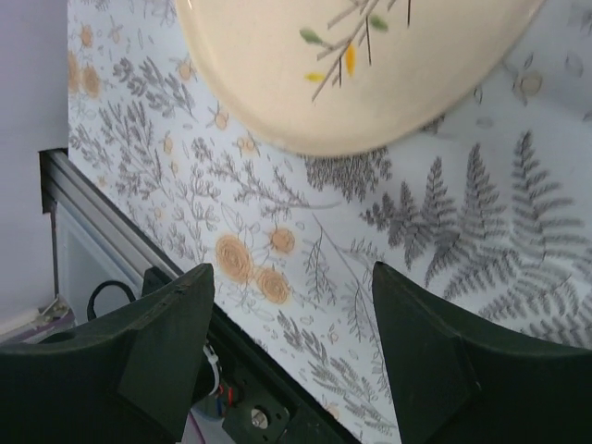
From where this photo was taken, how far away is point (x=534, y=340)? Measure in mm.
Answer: 74mm or so.
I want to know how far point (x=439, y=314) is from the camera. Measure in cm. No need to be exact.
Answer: That's 9cm.
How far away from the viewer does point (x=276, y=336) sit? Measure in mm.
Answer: I'd say 280mm.
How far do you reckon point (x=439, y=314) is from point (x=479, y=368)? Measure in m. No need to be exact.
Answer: Somewhere around 0.03m.
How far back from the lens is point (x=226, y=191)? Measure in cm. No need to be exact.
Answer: 27cm.
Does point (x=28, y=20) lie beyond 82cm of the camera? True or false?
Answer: False.
